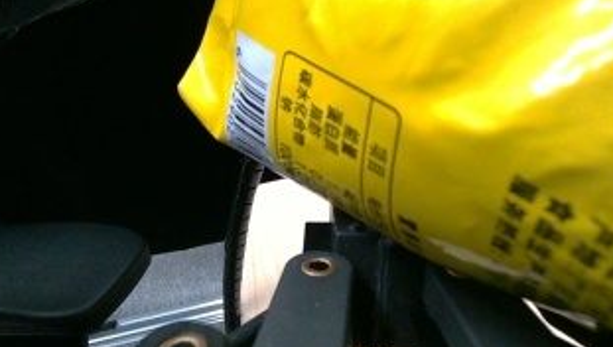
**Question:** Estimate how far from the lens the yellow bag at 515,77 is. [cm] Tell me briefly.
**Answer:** In camera coordinates, the yellow bag at 515,77 has a depth of 5.0 centimeters.

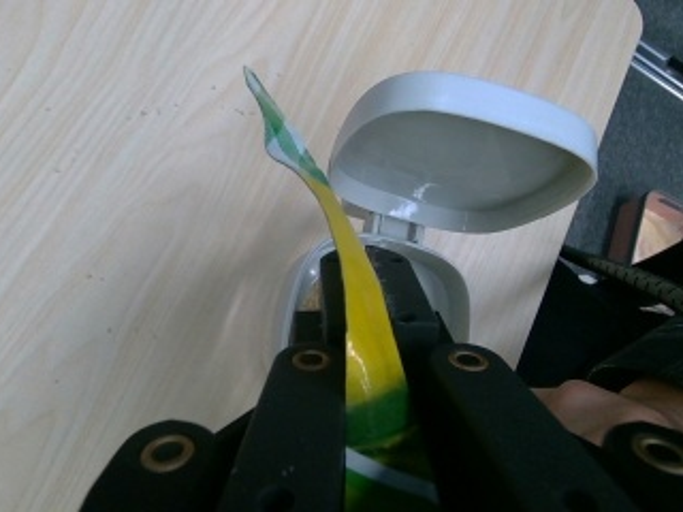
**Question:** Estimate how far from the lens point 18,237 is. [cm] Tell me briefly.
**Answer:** In camera coordinates, point 18,237 has a depth of 24.6 centimeters.

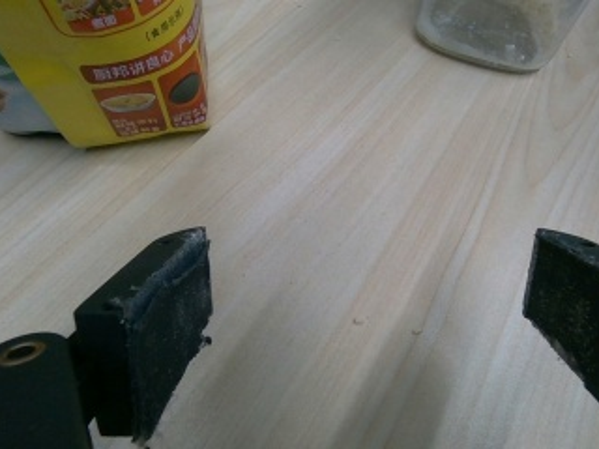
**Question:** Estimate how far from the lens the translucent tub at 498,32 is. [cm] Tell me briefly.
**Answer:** In camera coordinates, the translucent tub at 498,32 has a depth of 19.3 centimeters.

